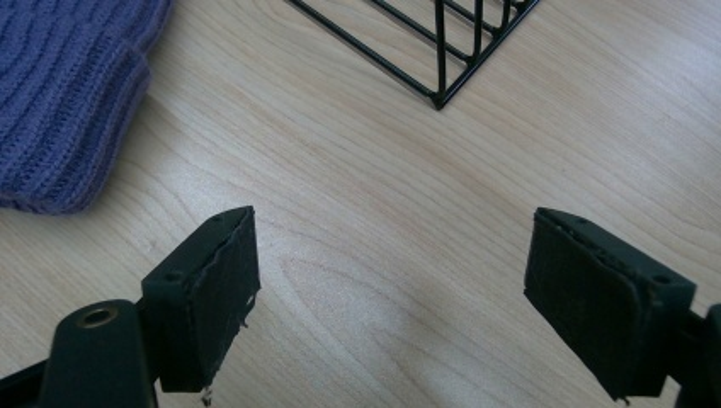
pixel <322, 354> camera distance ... 12.2 centimetres.
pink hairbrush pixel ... Not in frame.
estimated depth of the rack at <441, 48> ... 17.1 centimetres.
